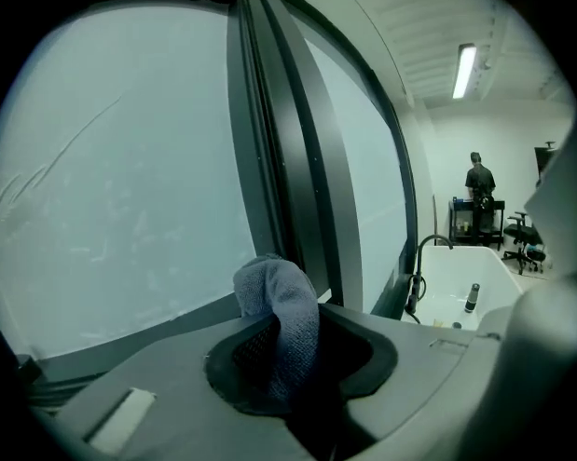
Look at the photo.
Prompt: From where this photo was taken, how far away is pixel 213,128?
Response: 14.7 centimeters

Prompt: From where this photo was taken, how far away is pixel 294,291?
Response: 9.2 centimeters

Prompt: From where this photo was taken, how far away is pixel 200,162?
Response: 13.9 centimeters

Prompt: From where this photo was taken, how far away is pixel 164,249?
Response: 12.4 centimeters

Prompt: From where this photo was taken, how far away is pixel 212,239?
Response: 14.7 centimeters

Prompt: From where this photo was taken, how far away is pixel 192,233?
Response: 13.8 centimeters

